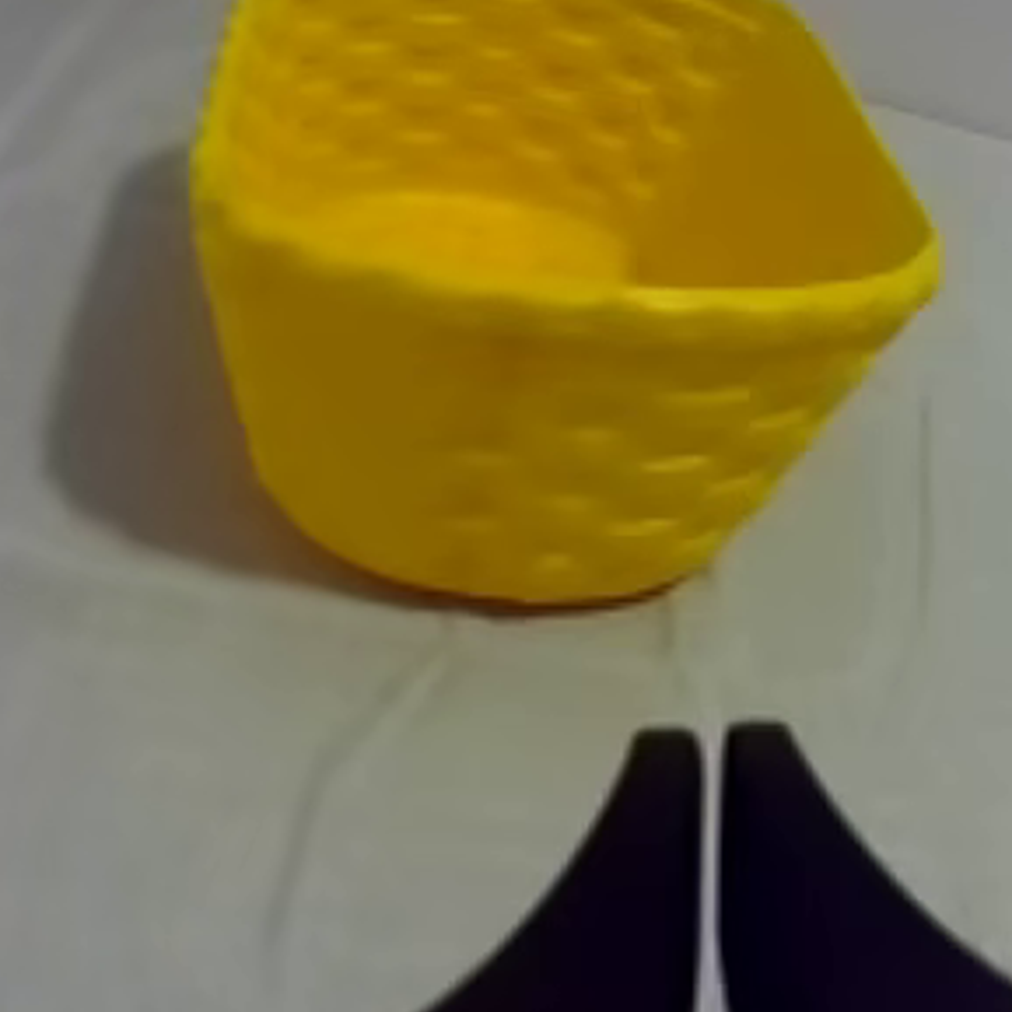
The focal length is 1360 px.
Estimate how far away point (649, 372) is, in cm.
31.1
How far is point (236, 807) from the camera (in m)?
0.311
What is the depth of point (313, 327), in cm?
29.7
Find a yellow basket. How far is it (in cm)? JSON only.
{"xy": [565, 239], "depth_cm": 51.5}
